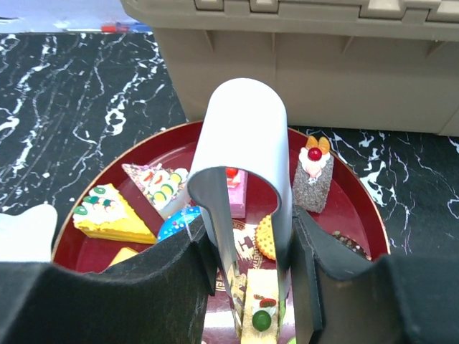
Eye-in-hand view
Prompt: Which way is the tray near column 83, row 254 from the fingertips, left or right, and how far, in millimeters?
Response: left 171

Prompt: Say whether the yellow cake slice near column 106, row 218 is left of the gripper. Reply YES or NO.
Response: YES

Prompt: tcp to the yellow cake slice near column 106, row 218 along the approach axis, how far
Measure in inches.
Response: 2.7

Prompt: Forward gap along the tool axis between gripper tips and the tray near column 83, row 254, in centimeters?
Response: 5.2

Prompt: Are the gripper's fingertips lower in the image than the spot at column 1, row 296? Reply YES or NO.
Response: NO

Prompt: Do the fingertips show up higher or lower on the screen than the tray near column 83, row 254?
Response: higher

